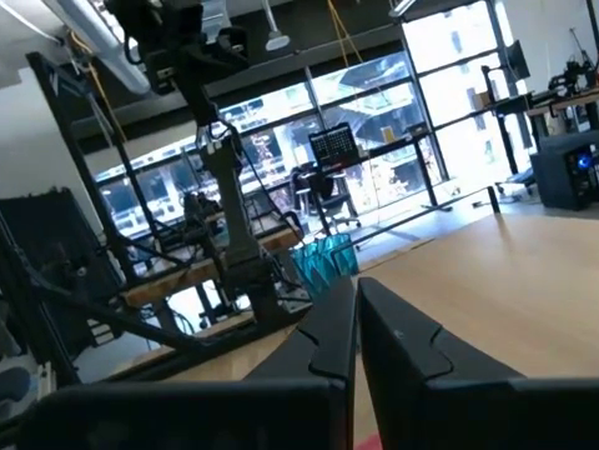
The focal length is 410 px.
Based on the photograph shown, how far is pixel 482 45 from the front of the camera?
439.1cm

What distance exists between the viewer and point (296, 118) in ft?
15.27

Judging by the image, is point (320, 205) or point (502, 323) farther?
point (320, 205)

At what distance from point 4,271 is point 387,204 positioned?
4224mm

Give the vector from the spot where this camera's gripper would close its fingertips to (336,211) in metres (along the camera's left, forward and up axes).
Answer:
(-0.415, 4.582, 0.169)

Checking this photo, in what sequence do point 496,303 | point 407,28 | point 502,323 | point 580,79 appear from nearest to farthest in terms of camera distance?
point 502,323 → point 496,303 → point 580,79 → point 407,28

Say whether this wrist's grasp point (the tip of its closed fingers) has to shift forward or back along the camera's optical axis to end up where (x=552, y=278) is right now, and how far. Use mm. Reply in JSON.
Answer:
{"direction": "forward", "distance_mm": 156}

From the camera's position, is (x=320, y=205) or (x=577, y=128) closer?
(x=577, y=128)

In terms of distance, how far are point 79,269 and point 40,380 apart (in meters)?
1.40

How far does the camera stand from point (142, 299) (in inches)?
68.10

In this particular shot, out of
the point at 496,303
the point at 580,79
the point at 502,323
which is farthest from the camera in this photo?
the point at 580,79

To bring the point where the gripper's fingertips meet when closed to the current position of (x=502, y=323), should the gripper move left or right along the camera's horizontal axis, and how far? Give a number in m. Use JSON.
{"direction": "right", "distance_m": 0.104}

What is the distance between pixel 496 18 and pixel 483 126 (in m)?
1.18

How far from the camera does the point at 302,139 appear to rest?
15.306ft

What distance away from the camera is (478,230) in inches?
16.36

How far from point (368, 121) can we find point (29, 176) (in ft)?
11.33

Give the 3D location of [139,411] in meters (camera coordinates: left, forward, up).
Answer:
(0.014, 0.036, -0.016)

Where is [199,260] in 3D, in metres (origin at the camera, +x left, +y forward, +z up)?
(0.443, 1.847, -0.158)

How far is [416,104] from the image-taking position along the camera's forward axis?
4551 millimetres

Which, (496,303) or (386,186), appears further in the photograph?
(386,186)

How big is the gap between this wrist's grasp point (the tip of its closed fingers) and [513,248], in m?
0.28

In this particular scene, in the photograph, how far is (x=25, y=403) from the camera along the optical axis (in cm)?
220.7

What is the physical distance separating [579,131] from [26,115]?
4943 mm

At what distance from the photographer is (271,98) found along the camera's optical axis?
4.65 meters

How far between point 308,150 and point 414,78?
1.46m

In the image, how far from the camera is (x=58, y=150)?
394.5 centimetres

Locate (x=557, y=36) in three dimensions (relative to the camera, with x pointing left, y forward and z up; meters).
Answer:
(-2.392, 3.577, 1.744)
